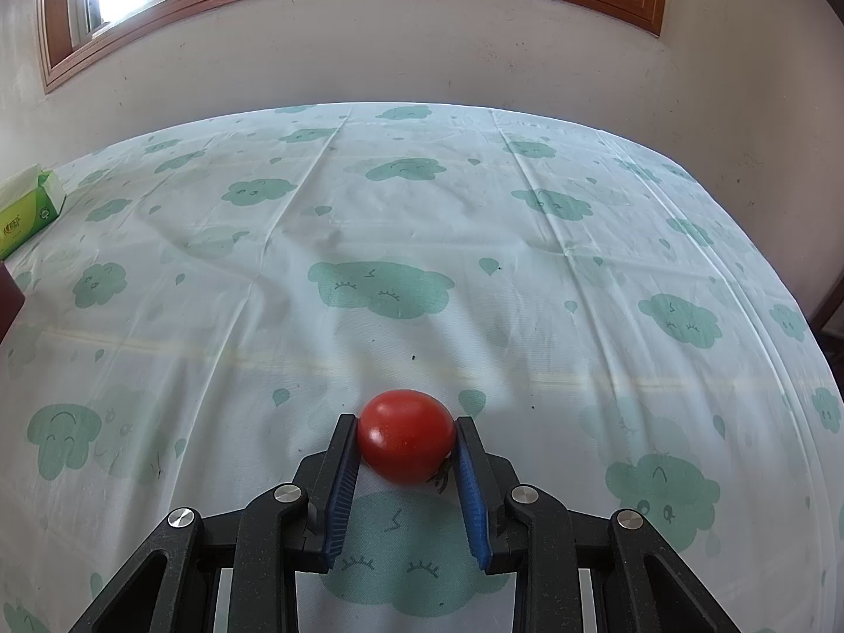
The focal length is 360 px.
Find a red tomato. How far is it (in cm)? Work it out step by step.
Position in the image: (406, 437)
Endpoints: (364, 406), (442, 461)
Size in the image = √((442 - 364)² + (461 - 406)²) = 95 px
Actual size ≈ 2.9 cm
Distance from the camera = focal length × actual size / size in the image = 360 × 2.9 / 95 = 11.0 cm
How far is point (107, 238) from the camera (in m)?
0.219
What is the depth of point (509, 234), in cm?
21.3
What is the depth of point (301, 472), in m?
0.086
